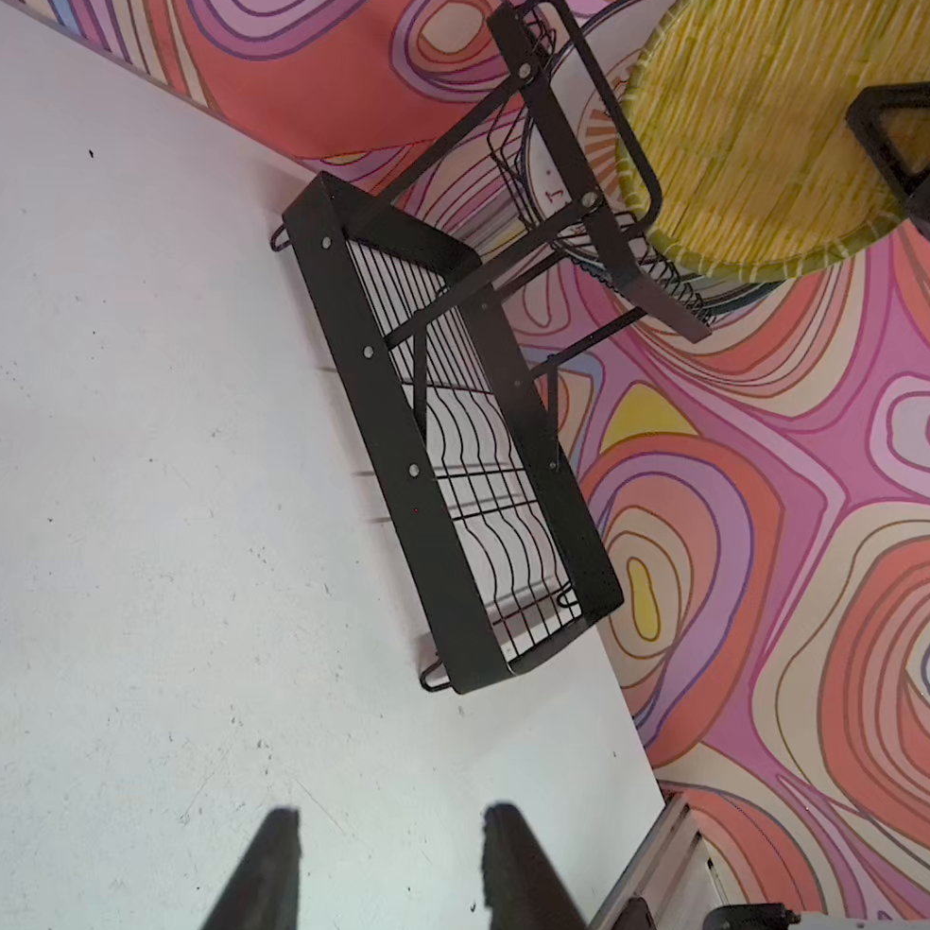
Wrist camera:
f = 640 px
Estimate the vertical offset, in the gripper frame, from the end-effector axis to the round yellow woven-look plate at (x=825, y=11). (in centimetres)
Up by 15 centimetres.
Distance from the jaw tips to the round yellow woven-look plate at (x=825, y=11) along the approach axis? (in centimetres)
35 centimetres.
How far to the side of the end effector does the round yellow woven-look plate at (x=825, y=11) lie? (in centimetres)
Right by 23 centimetres.
